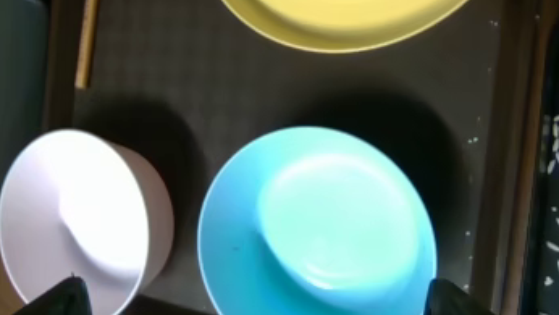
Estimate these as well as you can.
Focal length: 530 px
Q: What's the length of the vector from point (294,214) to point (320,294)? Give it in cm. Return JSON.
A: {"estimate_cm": 4.7}
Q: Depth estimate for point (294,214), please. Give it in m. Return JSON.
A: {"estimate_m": 0.301}
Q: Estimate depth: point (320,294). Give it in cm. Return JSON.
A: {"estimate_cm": 29.7}
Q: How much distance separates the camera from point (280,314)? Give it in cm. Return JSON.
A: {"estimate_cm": 28.7}
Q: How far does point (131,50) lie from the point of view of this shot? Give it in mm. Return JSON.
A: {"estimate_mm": 348}
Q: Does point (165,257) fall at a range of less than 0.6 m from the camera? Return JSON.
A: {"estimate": true}
